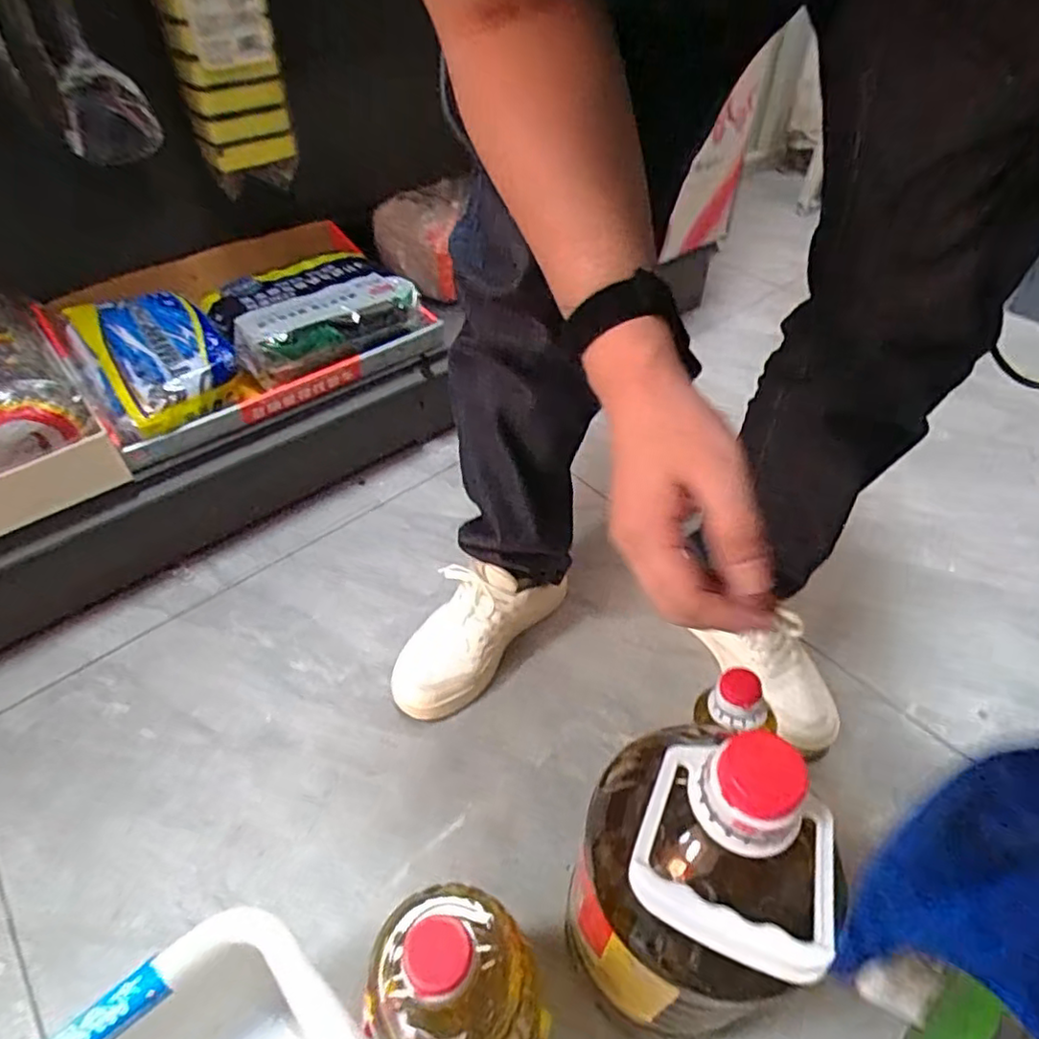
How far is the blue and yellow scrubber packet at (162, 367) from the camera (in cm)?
77.7
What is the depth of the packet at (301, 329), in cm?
85.3
